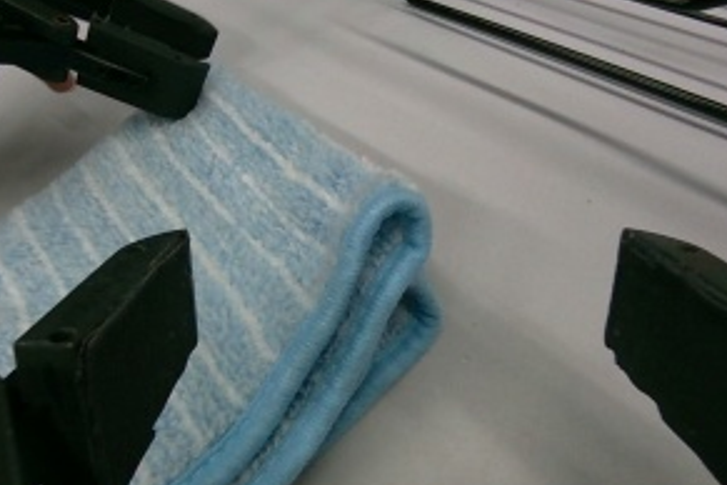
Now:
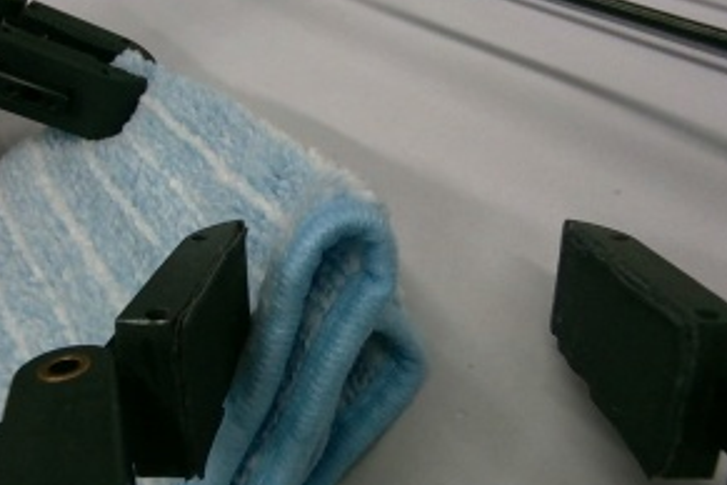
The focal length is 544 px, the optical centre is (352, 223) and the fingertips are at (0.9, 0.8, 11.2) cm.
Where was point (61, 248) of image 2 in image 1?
[154, 223]
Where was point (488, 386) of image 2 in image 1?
[487, 339]
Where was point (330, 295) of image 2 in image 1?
[380, 257]
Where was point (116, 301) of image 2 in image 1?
[205, 262]
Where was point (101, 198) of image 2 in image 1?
[183, 185]
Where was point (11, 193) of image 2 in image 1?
[103, 179]
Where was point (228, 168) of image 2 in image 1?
[296, 169]
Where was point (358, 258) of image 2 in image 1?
[401, 232]
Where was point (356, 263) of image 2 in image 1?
[399, 236]
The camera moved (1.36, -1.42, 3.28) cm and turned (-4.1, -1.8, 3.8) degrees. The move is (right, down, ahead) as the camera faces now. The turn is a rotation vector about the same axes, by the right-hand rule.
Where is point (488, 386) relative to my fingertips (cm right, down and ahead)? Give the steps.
Same point in image 1: (487, 339)
Lens distortion: small
Without the rotation = (487, 339) rotated by (4.1, 1.8, -3.8) degrees = (510, 290)
Shift in y = 290 - 386 = -96 px
Pixels from centre = 290 - 223 = 67 px
Depth = (focal length * move down - pixels from centre * move ahead) / shift = (544 * (-1.42) - 67 * 3.28) / (-96) = (-772.48 - 219.76) / (-96) = -992.24 / (-96) = 10.3 cm
Right of the camera = (x - centre x) * depth / focal length = (488 - 352) * 10.3 / 544 = 2.6 cm
Down from the camera = (y - centre y) * depth / focal length = (386 - 223) * 10.3 / 544 = 3.1 cm
Offset = (right, down, depth) - fingertips = (2.6, 3.1, 10.3) - (0.9, 0.8, 11.2) = (1.7, 2.3, -0.9) cm
Is that point where the fingertips would close? no
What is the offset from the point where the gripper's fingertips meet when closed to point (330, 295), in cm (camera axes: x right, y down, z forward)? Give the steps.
Same point in image 1: (380, 257)
Lens distortion: small
Without the rotation = (380, 257) rotated by (4.1, 1.8, -3.8) degrees = (398, 216)
Shift in y = 216 - 295 = -79 px
Pixels from centre = 216 - 223 = -7 px
Depth = (focal length * move down - pixels from centre * move ahead) / shift = (544 * (-1.42) - (-7) * 3.28) / (-79) = (-772.48 - (-22.96)) / (-79) = -749.52 / (-79) = 9.5 cm
Right of the camera = (x - centre x) * depth / focal length = (330 - 352) * 9.5 / 544 = -0.4 cm
Down from the camera = (y - centre y) * depth / focal length = (295 - 223) * 9.5 / 544 = 1.3 cm
Offset = (right, down, depth) - fingertips = (-0.4, 1.3, 9.5) - (0.9, 0.8, 11.2) = (-1.3, 0.5, -1.7) cm
Is that point where the fingertips would close? yes
